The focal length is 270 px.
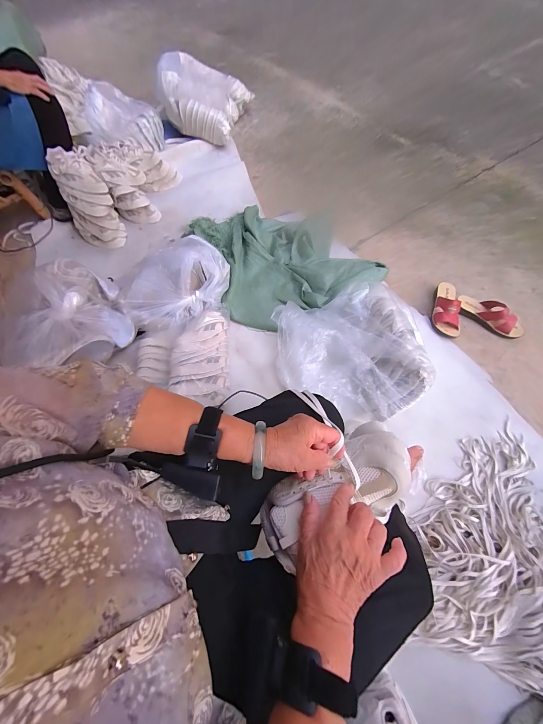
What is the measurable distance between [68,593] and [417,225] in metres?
1.487

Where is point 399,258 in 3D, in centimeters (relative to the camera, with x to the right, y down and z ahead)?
(52.0, -42.1, 108.4)

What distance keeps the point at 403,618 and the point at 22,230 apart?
1.835 meters

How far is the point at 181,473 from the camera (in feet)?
1.009

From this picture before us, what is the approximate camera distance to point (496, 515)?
26.85 inches

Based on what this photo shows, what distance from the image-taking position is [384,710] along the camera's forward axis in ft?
1.450

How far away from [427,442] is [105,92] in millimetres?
2150

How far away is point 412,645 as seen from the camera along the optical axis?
59.0 centimetres

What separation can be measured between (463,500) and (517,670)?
12.58 inches

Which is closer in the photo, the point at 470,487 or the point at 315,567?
the point at 315,567

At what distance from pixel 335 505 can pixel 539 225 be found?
1.585m

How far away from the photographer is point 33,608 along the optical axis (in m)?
0.132

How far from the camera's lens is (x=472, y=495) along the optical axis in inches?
27.86

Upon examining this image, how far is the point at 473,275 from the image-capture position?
42.25 inches

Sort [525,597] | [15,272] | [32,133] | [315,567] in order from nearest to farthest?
[315,567] → [525,597] → [32,133] → [15,272]

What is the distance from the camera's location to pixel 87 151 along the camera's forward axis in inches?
41.10

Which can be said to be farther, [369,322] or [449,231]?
[449,231]

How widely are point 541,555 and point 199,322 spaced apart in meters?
1.042

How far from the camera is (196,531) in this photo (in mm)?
290

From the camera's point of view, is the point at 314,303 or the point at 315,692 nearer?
the point at 315,692

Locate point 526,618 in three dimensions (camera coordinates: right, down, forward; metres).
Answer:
(0.553, 0.557, 0.578)

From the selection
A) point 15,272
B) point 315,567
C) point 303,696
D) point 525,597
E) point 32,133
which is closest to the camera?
point 303,696

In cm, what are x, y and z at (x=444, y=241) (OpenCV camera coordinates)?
(74.9, -52.2, 115.3)
